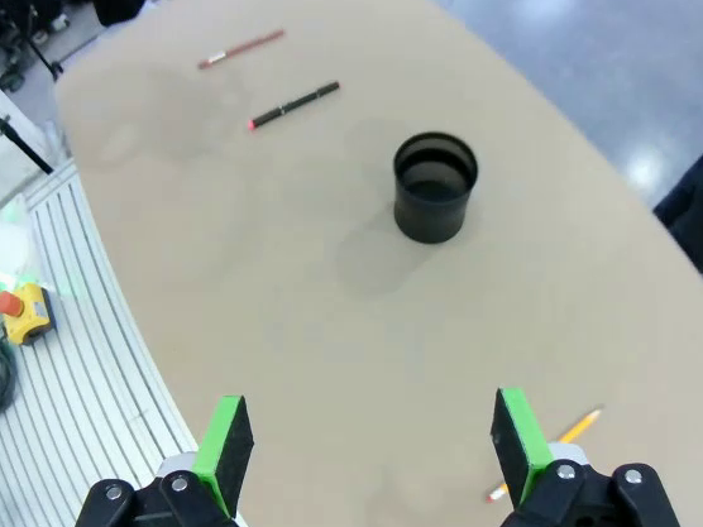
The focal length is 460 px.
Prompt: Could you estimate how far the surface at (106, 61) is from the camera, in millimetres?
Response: From where the picture was taken, the surface at (106, 61) is about 672 mm away.

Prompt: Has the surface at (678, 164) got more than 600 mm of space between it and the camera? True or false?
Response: True.

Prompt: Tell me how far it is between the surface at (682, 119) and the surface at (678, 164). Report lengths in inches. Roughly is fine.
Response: The estimated distance from the surface at (678, 164) to the surface at (682, 119) is 11 in.

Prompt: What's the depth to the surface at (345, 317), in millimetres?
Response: The depth of the surface at (345, 317) is 488 mm.

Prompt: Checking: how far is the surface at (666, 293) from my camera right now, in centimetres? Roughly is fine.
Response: Relative to the camera, the surface at (666, 293) sits at a depth of 46 cm.

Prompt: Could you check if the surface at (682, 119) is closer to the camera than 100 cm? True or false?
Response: False.

